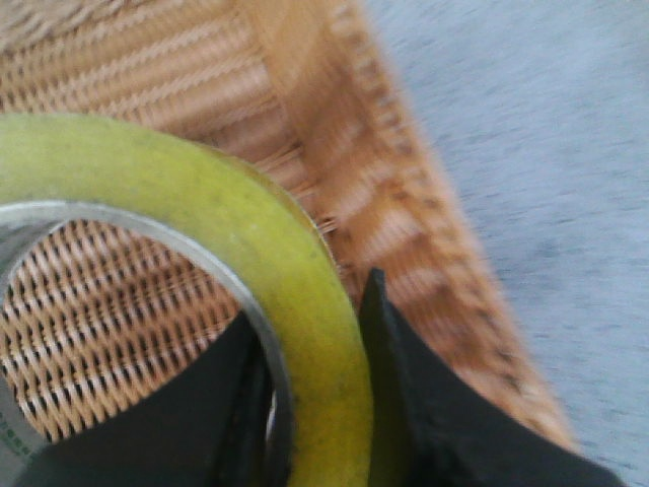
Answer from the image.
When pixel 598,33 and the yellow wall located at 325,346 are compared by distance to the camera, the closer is the yellow wall located at 325,346.
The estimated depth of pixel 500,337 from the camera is 6.6 inches.
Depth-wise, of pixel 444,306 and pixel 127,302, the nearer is pixel 444,306.
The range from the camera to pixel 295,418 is 3.5 inches.
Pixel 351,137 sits 7.5 inches from the camera.
